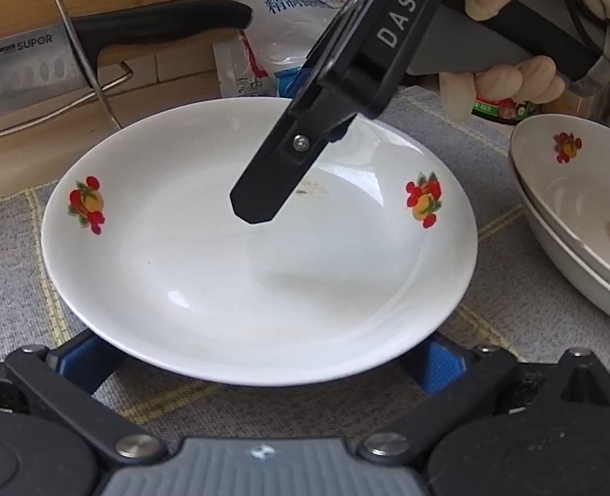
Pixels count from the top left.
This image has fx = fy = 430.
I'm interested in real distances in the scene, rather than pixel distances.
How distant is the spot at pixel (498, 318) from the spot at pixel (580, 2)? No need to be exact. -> About 16 centimetres
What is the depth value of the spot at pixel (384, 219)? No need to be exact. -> About 20 centimetres
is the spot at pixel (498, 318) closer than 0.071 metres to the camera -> Nope
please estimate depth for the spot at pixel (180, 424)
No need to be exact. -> About 13 centimetres
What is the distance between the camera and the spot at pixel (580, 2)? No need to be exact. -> About 15 centimetres
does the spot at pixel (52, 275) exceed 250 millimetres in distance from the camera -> Nope
